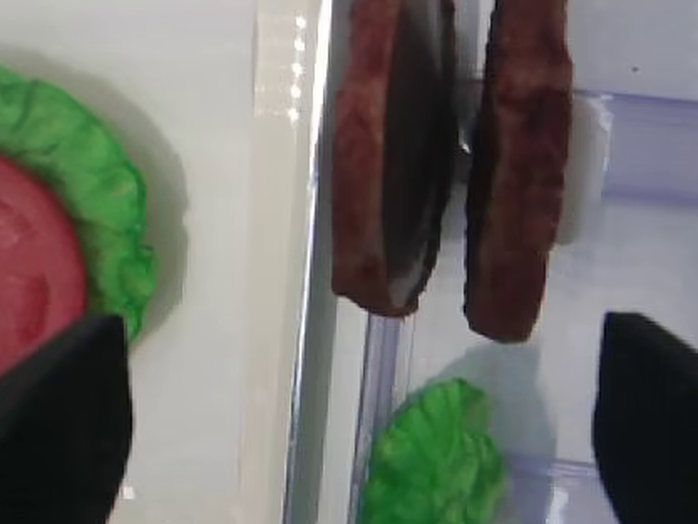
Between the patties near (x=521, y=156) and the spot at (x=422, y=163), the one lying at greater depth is the spot at (x=422, y=163).
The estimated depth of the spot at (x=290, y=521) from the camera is twelve inches.
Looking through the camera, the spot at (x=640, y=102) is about ten inches away.
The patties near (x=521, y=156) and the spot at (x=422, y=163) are two inches apart.
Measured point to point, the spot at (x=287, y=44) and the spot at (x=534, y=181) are five inches apart.
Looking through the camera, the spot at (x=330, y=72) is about ten inches away.
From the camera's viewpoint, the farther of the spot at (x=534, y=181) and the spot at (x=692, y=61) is the spot at (x=692, y=61).
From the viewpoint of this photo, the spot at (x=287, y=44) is ten inches away.
